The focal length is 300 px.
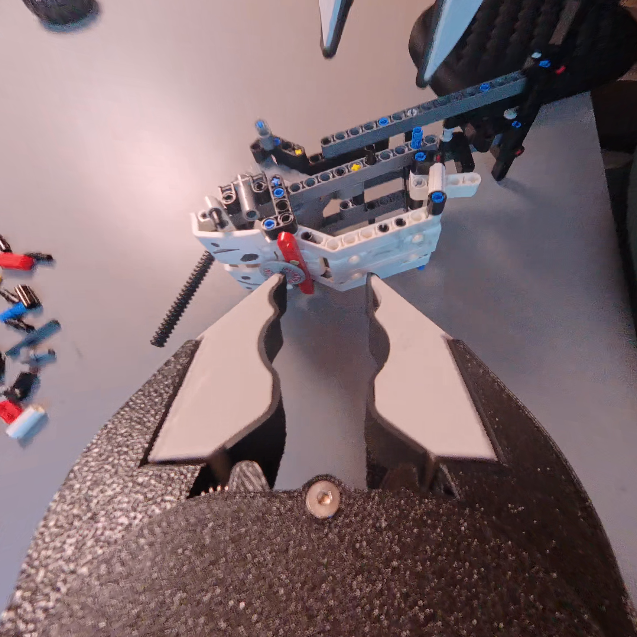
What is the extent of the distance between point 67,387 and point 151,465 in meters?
0.168

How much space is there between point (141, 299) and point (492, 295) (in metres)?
0.228

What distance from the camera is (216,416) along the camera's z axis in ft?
0.238

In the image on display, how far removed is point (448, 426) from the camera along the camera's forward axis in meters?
0.068

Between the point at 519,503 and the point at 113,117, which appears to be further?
the point at 113,117

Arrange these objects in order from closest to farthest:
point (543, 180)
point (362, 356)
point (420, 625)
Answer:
point (420, 625)
point (362, 356)
point (543, 180)

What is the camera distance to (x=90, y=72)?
0.864 ft

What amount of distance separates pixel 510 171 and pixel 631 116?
0.759ft

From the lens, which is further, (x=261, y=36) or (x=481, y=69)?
(x=261, y=36)

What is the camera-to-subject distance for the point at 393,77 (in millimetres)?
247

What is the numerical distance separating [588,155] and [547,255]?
98 mm

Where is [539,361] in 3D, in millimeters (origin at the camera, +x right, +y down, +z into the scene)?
(134, 26, 175)

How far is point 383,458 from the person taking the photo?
7.6cm

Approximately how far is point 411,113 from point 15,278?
266mm

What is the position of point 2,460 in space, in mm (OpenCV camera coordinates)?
(-173, 78, 175)

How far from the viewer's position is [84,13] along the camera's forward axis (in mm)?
283

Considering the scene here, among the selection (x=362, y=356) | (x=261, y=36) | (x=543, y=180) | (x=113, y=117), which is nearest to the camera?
(x=362, y=356)

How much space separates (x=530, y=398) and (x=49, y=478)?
0.271 m

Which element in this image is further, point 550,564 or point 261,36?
point 261,36

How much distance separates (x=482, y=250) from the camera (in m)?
0.198

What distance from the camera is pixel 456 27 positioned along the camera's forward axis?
106 mm

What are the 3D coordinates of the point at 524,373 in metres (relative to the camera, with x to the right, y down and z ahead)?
(0.123, 0.033, 0.173)

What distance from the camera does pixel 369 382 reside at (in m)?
0.177
